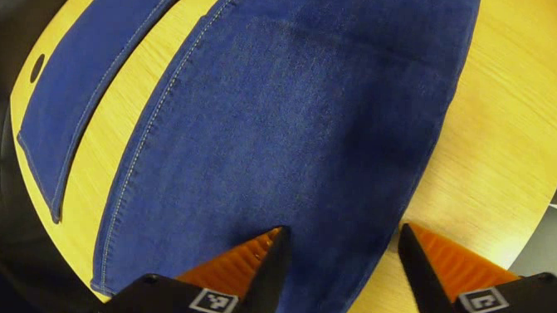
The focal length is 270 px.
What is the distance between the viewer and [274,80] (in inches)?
6.03

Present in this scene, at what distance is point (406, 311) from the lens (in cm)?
12.9

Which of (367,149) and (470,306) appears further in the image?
(367,149)

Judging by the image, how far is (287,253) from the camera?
13.7 cm

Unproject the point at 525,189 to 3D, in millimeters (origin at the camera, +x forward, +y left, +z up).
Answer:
(111, -149, -30)

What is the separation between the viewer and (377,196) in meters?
0.135

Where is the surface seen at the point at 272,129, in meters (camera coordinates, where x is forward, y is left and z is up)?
(0.151, 0.004, 0.017)

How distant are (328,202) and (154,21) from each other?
0.215 m

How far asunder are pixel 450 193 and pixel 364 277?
75 millimetres

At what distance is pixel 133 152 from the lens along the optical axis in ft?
0.584

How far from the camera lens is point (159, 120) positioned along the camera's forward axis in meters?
0.173

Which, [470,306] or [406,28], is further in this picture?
[406,28]

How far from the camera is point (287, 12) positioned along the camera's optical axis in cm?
15.5

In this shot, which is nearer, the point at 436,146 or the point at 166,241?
the point at 436,146

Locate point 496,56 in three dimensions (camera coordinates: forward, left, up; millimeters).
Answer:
(118, -140, 73)

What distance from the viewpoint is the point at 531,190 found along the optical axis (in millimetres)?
109

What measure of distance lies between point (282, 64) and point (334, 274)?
0.145 meters

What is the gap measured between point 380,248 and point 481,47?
16.0 centimetres

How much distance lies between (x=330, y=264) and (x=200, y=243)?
3.21 inches

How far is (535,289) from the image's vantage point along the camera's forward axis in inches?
1.82

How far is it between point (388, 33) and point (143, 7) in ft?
0.714
